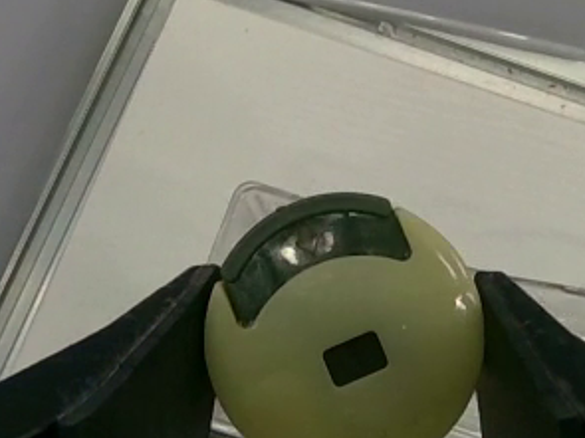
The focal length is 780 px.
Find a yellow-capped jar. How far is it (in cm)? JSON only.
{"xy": [342, 365], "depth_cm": 12.7}
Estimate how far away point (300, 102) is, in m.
0.344
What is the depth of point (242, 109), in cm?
34.3
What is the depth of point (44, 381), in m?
0.091
